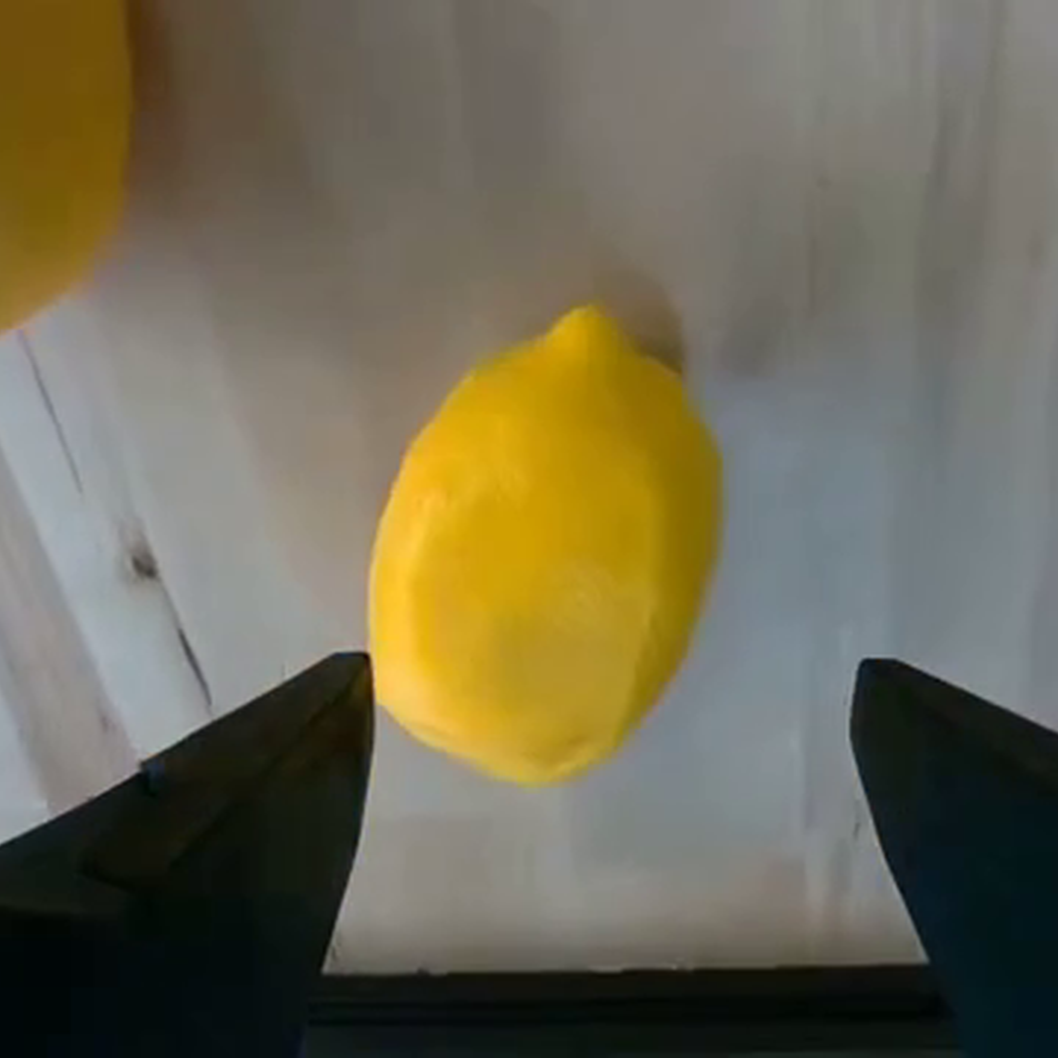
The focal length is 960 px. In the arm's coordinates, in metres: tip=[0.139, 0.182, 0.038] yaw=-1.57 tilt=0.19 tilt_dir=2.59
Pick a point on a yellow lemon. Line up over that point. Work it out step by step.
Yellow lemon: pixel (548, 551)
Where the gripper would land: (637, 653)
Error right in the image ≈ -0.011 m
Error up in the image ≈ 0.014 m
Image right, in the arm's axes = (cos(yaw), sin(yaw)) = (cos(-1.57), sin(-1.57)) = (0.001, -1.000)
Image up, in the arm's axes = (-sin(yaw), cos(yaw)) = (1.000, 0.001)
Move = error right × image right + error up × image up = -0.011 × (0.001, -1.000) + 0.014 × (1.000, 0.001) = (0.014, 0.011) m
Target = tip + move = (0.139, 0.182) + (0.014, 0.011) = (0.153, 0.193) m
Length of the move = √(0.014² + 0.011²) = 0.018 m
Lined up to begin with (within 0.02 m)? 0.018 < 0.02, so yes
